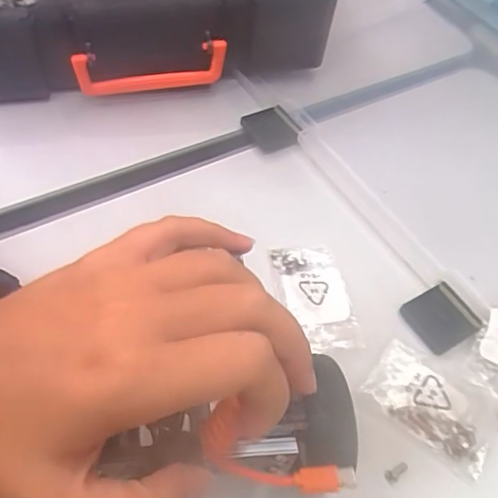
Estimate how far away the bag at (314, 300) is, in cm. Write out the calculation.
Endpoints: (296, 247), (330, 352)
True size ≈ 7.2 cm
Size in the image = √((330 − 296)² + (352 − 247)²) = 110 px
Focal length ≈ 530 px
Distance = focal length × true size / size in the image = 530 × 7.2 / 110 = 34.7 cm
